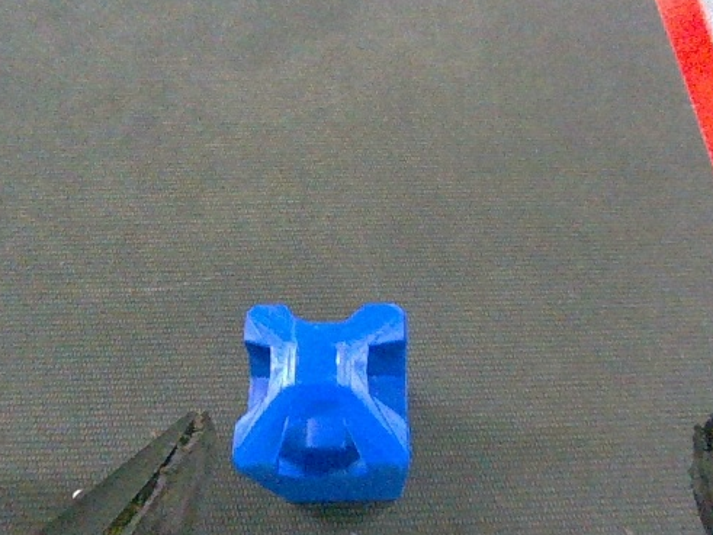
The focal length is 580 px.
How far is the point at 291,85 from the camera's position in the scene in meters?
0.314

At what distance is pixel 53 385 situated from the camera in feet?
0.770

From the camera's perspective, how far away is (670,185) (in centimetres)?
27.5

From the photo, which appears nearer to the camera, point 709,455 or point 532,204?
point 709,455

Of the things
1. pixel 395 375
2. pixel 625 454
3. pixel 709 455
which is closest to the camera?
pixel 709 455

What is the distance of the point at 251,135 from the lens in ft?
0.972

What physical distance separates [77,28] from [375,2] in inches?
6.62

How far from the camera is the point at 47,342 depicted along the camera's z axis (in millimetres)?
244

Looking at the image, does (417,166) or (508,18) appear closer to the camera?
(417,166)

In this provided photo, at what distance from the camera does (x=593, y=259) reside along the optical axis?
10.04 inches

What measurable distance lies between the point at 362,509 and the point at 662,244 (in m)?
0.178

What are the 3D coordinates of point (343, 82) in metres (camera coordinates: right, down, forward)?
(-0.007, -0.098, 0.314)

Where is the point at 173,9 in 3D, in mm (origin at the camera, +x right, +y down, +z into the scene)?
(-104, -148, 347)

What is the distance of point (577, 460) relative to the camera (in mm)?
211

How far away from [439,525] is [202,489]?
13.2 centimetres

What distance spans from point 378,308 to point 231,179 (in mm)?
154

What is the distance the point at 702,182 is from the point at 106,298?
0.282 meters

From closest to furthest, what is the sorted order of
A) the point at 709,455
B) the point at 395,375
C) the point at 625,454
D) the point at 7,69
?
the point at 709,455 → the point at 395,375 → the point at 625,454 → the point at 7,69

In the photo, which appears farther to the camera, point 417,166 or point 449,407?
point 417,166

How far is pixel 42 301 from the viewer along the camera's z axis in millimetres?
253

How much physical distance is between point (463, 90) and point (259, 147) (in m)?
0.111

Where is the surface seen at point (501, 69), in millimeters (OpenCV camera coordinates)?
(79, -108, 318)

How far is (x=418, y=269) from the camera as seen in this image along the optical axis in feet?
0.837
